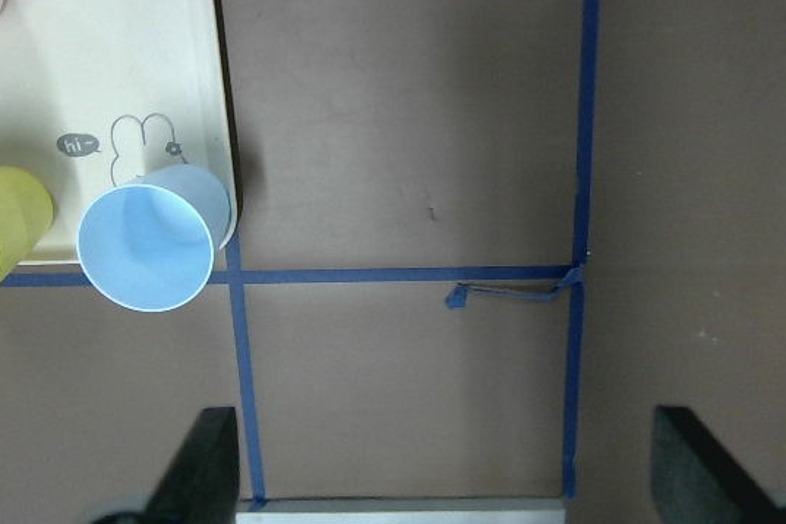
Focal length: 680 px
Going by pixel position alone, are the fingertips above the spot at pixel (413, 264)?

No.

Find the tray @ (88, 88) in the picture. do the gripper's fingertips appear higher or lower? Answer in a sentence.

The gripper's fingertips are lower in the picture.

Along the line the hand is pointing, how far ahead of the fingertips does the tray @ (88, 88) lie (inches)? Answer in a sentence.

The gripper's remaining advance to be level with the tray @ (88, 88) is 11 in.

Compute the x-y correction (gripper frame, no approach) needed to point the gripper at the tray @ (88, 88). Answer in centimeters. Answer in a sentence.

The gripper should go 22 cm to the left and 8 cm up.

